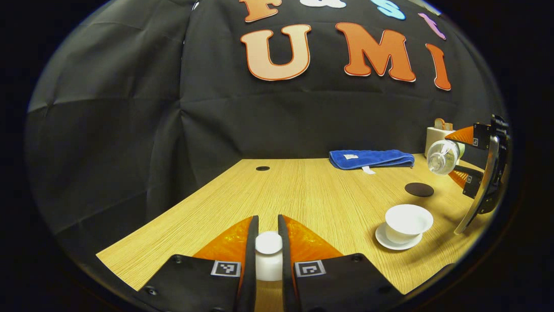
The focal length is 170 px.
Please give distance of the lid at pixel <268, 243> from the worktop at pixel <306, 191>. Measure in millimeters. 347 mm
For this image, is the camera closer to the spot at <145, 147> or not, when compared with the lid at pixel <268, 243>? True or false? False
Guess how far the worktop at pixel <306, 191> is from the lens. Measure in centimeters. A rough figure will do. 44 cm
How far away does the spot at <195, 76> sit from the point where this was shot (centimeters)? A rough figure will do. 59 cm
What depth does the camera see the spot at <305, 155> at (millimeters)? 732 mm
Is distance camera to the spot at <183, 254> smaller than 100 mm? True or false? False
